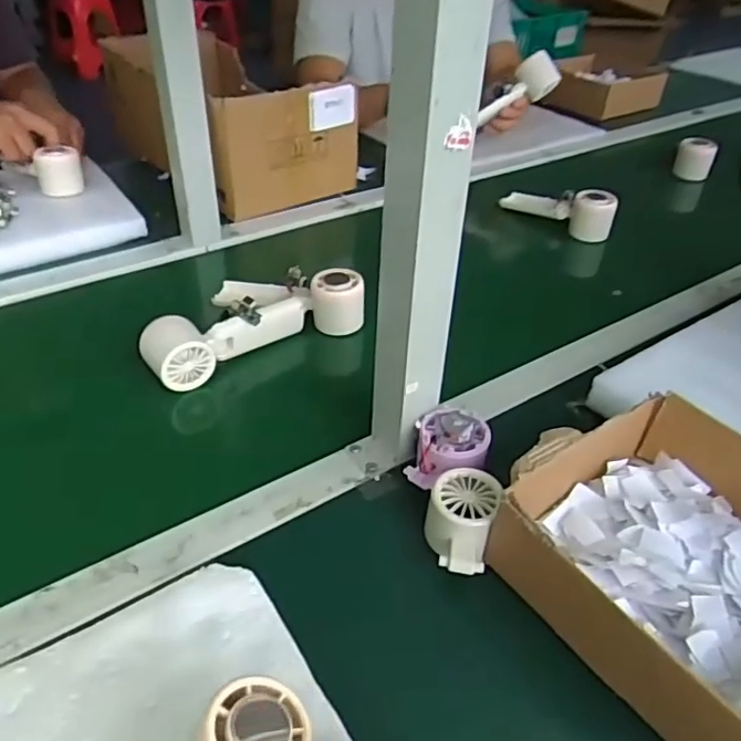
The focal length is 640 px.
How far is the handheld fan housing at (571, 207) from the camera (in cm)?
90.0
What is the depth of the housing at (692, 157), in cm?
104.2
